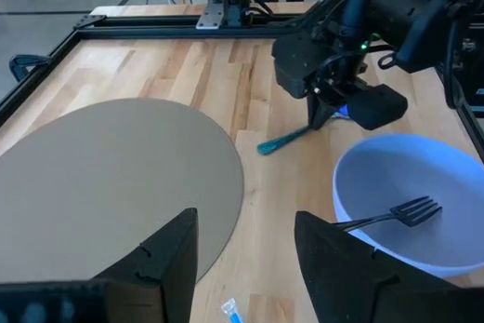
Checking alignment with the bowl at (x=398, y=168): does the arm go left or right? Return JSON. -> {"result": "right"}
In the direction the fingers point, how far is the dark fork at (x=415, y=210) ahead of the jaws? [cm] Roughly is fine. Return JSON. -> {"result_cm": 19}
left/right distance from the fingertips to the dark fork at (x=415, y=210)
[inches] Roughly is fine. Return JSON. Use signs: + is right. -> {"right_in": 8}
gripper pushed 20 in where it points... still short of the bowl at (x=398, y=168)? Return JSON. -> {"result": false}
